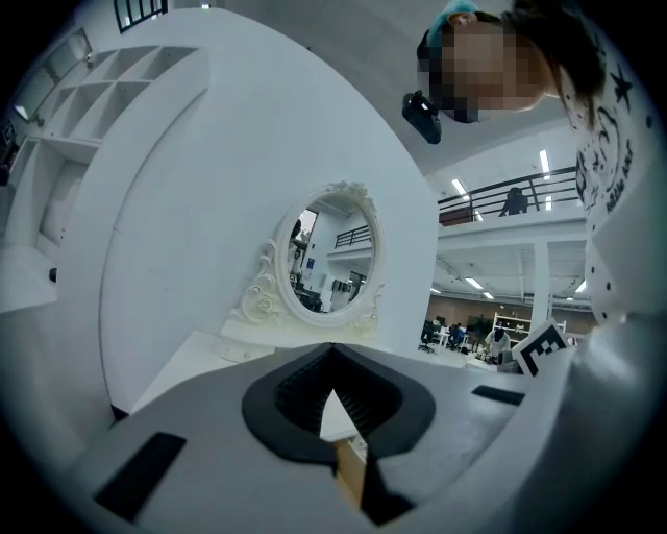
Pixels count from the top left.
> What distance separates point (344,307) from the camera? I need it in cm. Return JSON.
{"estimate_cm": 75}
> depth from camera for point (474,309)
I need it in cm. Return JSON.
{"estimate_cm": 482}
> Which is nearer to us in this shot, point (278,201) or point (471,251)? Return JSON.
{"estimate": "point (278,201)"}
